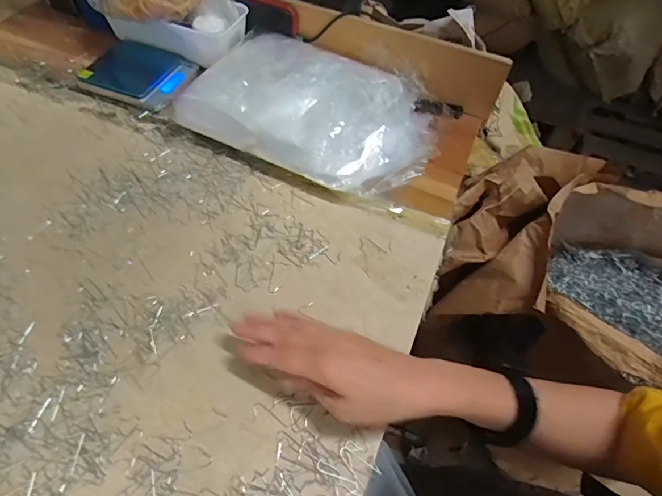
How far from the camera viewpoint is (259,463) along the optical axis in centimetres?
33.2

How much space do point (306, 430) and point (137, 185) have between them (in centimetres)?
32.4

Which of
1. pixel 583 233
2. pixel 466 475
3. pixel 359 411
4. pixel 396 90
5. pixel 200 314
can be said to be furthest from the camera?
pixel 583 233

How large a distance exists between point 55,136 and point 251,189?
0.823ft

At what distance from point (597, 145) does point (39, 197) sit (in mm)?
1556

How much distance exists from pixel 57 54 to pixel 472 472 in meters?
0.768

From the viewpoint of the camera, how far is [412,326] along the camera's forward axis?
40.8cm

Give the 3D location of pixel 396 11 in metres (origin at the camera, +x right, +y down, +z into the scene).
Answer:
(0.295, -1.075, 1.931)

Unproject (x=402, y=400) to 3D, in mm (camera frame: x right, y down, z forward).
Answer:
(54, 115, 320)

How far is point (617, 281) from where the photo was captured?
2.111 feet

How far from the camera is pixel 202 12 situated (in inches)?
22.24

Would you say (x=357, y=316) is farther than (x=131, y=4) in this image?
No

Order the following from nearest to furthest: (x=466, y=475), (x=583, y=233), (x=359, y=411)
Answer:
(x=359, y=411) → (x=466, y=475) → (x=583, y=233)

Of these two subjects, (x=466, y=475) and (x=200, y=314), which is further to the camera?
(x=466, y=475)

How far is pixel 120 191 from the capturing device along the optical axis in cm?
47.4

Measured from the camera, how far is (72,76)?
22.35 inches

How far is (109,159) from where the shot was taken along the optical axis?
50.0cm

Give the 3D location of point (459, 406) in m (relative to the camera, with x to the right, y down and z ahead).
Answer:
(0.099, 0.122, 0.326)

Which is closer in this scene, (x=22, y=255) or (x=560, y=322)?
(x=22, y=255)

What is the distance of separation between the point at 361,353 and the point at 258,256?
0.540ft

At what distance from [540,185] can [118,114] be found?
22.10 inches

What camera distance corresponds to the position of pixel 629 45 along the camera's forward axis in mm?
1169

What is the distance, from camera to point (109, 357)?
369 mm
